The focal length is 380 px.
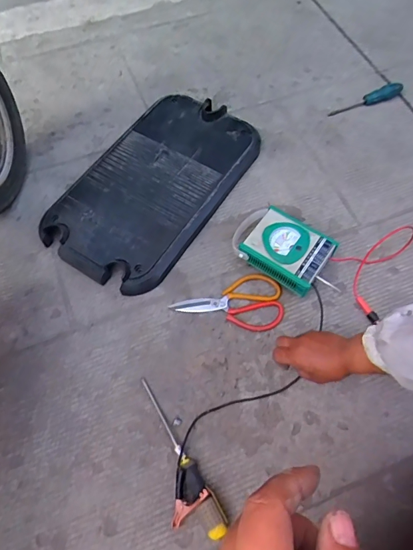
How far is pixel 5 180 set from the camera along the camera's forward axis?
29.65 inches

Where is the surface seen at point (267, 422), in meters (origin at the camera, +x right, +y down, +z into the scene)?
(0.099, 0.239, 0.616)

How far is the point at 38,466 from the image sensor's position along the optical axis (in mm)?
584

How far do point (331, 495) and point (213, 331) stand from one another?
310 mm

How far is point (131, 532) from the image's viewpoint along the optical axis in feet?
1.817

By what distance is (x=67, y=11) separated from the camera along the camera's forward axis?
1.107 meters

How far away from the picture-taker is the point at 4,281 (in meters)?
0.723

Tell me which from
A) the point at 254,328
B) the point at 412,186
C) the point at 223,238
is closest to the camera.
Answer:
the point at 254,328

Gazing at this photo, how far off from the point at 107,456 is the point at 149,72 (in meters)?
0.892

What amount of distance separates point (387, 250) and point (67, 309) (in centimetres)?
61.6

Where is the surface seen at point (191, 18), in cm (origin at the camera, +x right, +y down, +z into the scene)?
(-4.2, -73.0, 109.5)

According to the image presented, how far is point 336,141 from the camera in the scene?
87.9 centimetres

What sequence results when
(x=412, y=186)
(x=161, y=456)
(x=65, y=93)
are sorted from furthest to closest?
1. (x=65, y=93)
2. (x=412, y=186)
3. (x=161, y=456)

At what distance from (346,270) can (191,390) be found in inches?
14.44

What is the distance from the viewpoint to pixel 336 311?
698 mm

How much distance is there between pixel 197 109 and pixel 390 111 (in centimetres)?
48.1

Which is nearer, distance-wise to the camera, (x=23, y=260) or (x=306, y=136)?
(x=23, y=260)

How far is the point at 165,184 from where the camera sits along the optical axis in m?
0.771

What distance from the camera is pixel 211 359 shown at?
0.666 metres

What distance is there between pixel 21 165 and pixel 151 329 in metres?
0.456

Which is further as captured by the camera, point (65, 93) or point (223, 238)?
point (65, 93)

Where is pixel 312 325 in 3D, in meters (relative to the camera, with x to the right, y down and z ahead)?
(0.190, 0.092, 0.687)
